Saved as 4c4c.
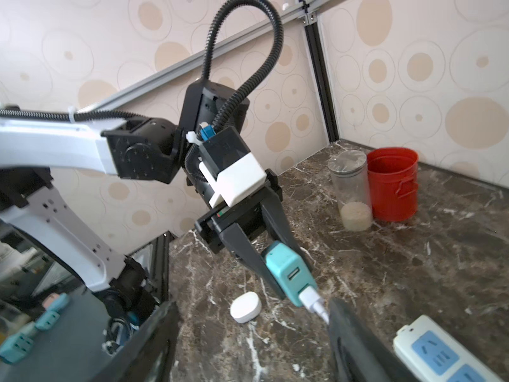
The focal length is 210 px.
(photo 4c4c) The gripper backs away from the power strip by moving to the left.
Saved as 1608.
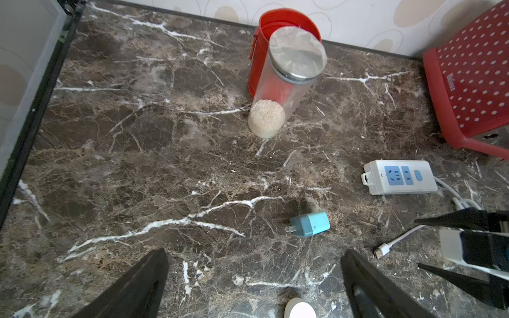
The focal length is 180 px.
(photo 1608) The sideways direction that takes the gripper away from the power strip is left.
